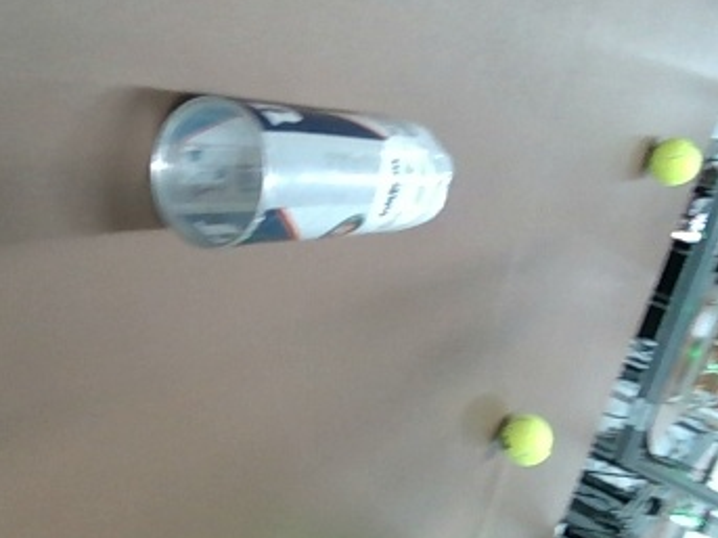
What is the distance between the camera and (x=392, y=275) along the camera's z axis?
0.688 metres

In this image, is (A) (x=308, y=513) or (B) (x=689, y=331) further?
(B) (x=689, y=331)

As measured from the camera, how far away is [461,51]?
0.652m

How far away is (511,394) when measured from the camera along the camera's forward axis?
1091mm

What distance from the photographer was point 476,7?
647 millimetres

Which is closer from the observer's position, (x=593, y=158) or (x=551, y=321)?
(x=593, y=158)

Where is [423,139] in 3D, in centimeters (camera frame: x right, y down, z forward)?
(4.1, -8.4, 53.4)

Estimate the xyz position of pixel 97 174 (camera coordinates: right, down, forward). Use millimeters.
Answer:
(-130, -47, 393)

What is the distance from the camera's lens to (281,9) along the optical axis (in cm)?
46.2

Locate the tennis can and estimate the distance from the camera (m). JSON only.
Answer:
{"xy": [296, 174], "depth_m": 0.412}

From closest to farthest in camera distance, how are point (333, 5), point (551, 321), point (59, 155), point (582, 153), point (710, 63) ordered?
1. point (59, 155)
2. point (333, 5)
3. point (582, 153)
4. point (551, 321)
5. point (710, 63)

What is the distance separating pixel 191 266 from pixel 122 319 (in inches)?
2.18

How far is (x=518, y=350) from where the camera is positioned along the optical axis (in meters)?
1.048

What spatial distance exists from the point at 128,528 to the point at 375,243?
0.927 feet

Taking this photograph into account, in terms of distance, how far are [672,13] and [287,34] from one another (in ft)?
2.486

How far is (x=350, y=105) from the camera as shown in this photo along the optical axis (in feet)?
1.815

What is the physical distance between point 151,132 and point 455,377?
22.06 inches

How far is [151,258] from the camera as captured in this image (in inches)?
17.48
